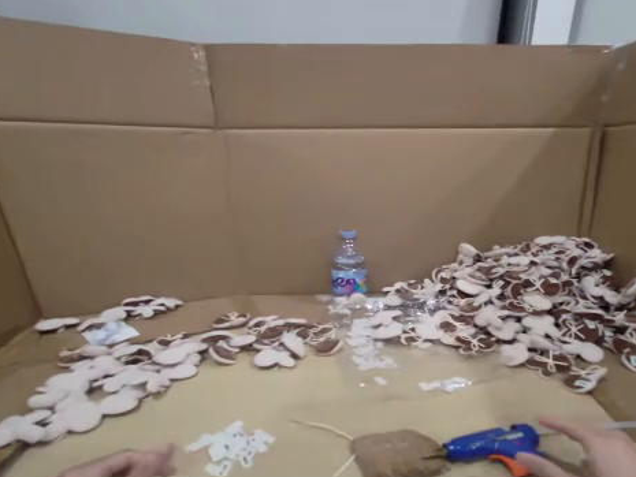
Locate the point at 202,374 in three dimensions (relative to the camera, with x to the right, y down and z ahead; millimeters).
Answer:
(-160, 258, 614)

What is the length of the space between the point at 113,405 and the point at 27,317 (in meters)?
0.36

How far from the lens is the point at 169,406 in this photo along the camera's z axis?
0.54 m

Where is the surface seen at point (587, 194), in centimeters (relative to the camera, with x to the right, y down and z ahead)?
(54.3, -11.6, 81.7)

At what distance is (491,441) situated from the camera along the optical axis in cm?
39.1

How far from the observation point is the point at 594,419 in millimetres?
448

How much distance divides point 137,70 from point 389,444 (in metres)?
0.84

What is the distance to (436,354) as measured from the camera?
619mm

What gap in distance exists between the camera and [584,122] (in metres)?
0.80

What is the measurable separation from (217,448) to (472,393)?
0.31 metres

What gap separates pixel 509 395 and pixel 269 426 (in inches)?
11.91

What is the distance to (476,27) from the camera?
92.5cm

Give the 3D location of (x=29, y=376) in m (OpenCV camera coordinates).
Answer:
(-0.392, 0.257, 0.625)

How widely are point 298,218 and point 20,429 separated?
59.3 cm

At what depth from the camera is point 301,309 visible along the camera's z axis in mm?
802

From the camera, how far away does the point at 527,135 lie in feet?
2.66

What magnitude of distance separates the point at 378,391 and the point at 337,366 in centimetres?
8.6

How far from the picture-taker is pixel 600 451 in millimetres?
261
